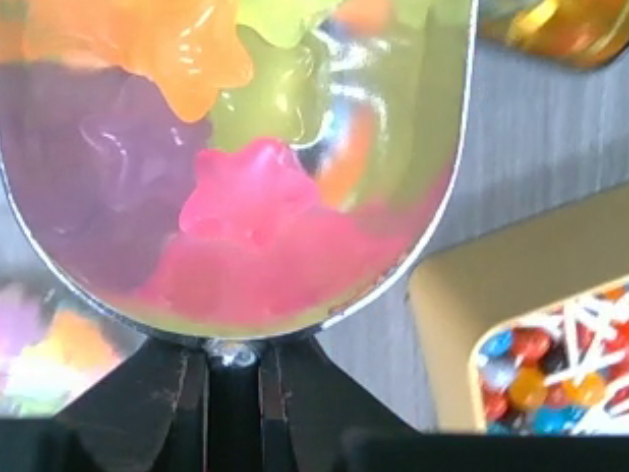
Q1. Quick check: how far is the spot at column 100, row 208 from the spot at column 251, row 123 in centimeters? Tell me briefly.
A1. That's roughly 2 cm.

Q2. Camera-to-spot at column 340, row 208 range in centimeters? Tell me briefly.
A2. I'd say 11 cm.

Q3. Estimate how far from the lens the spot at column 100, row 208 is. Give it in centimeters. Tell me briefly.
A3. 10 cm, roughly.

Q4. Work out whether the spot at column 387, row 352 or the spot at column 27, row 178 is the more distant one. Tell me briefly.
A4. The spot at column 387, row 352 is deeper.

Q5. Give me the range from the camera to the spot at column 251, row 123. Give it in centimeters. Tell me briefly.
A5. 10 cm from the camera.

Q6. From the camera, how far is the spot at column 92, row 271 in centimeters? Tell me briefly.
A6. 10 cm or so.

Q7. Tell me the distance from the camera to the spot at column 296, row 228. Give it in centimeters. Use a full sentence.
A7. The camera is 11 cm from the spot at column 296, row 228.

